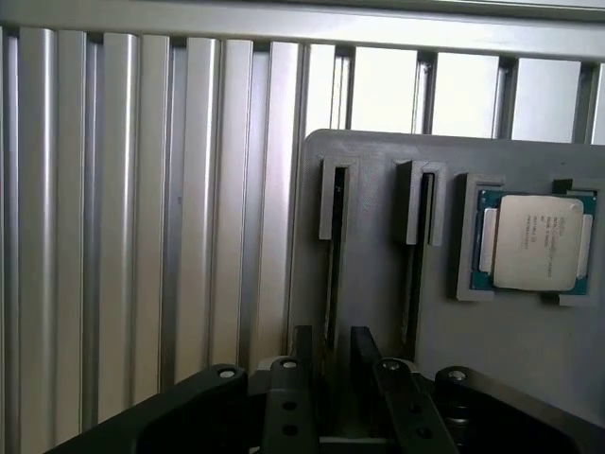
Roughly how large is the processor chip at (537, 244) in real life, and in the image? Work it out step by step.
Physical size: about 4.2 cm
Edge pixels: (534, 290), (542, 196)
Size in pixels = sqrt((542 - 534)^2 + (290 - 196)^2) = 94 px
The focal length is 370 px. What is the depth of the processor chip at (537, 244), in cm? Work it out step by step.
Distance from the camera = focal length * physical size / size in pixels = 370 * 4.2 / 94 = 16.5 cm
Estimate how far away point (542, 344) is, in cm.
18.0
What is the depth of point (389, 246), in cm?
17.6
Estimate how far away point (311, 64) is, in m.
0.179
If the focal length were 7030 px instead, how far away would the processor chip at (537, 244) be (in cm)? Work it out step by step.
Distance from the camera = focal length * physical size / size in pixels = 7030 * 4.2 / 94 = 314.1 cm
